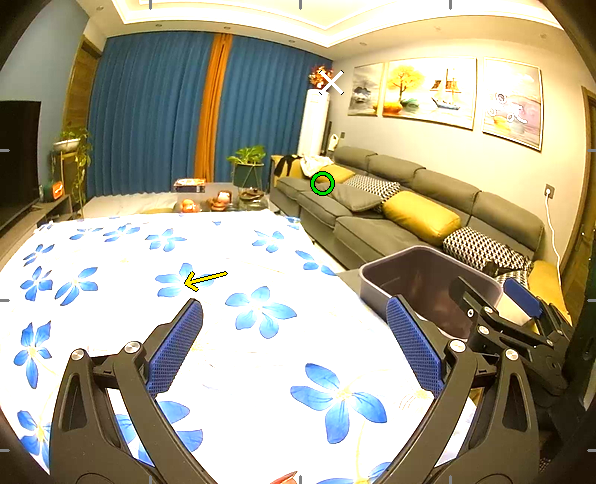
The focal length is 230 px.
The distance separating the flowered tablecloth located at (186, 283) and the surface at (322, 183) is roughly 2.06 m.
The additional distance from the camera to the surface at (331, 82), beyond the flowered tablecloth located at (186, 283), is 2.70 m.
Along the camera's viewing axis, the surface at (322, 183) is 2.24 m out.
